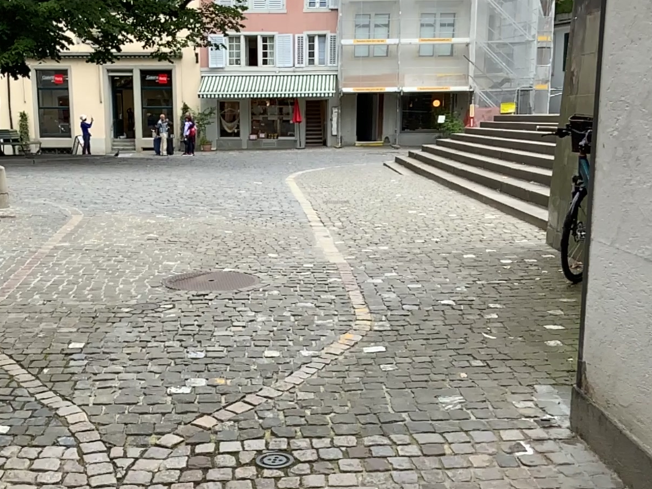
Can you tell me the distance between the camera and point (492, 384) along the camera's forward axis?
159 inches

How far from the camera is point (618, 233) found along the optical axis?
10.2ft

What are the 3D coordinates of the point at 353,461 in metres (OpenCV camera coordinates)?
(0.10, 0.80, 3.21)

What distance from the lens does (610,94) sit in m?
3.16

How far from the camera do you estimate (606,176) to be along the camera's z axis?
3.20m

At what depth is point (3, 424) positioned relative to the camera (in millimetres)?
3463

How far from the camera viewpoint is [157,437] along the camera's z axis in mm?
3421

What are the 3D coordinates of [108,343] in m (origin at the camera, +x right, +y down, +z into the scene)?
(-1.16, 0.53, 4.57)

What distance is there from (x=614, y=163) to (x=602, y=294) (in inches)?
18.6

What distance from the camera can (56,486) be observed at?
298cm

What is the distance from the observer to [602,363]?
3.26 metres

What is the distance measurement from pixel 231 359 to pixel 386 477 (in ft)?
4.91

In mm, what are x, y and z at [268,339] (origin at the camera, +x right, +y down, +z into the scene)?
(-318, 519, 4733)

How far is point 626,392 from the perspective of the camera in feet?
10.1
